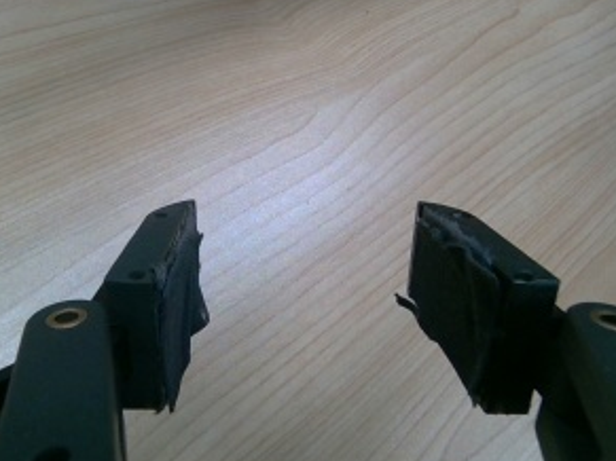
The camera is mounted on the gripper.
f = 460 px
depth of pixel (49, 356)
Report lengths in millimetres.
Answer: approx. 59mm
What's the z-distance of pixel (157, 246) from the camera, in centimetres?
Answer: approx. 8.2cm
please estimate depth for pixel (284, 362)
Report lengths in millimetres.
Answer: approx. 150mm
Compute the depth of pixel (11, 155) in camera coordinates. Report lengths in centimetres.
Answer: approx. 14.5cm
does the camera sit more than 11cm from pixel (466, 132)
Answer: yes
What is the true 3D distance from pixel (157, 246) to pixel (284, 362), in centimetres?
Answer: approx. 8.1cm
